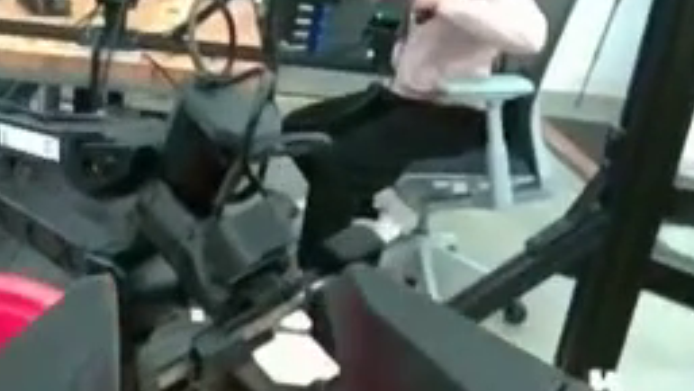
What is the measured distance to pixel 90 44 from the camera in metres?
1.89

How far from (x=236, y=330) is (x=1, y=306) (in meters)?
0.15

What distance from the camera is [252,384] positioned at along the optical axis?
76.2 cm

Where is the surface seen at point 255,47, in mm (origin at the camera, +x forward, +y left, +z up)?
(2106, 224, 359)

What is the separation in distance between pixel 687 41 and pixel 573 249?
0.17 metres

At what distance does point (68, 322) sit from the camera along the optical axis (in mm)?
86

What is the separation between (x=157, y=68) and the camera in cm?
181.4

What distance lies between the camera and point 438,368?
0.266 ft

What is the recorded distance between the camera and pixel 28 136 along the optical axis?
2.326ft

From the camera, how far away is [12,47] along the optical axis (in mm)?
1787

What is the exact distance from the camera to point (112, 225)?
68.3 cm

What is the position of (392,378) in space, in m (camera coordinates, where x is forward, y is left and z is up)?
(0.091, -0.004, -0.018)

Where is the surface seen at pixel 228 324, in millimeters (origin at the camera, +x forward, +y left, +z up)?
(576, 79, -85)

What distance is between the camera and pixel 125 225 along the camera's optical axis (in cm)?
66.4

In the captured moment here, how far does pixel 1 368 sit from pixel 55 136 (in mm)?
649
